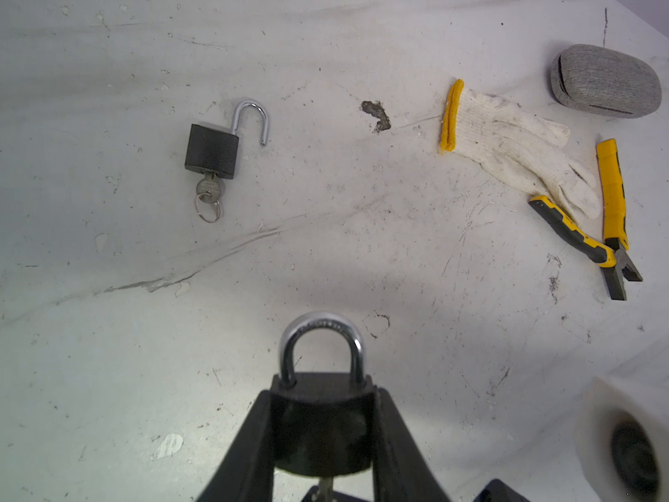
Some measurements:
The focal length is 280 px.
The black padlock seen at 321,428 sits 8.0 cm from the camera.
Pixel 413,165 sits 25.9 cm from the camera.
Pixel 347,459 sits 8.2 cm from the camera.
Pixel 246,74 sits 21.2 cm from the camera.
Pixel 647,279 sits 36.9 cm from the camera.
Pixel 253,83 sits 21.3 cm from the camera.
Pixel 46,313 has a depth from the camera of 16.2 cm.
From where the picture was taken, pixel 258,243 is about 20.7 cm away.
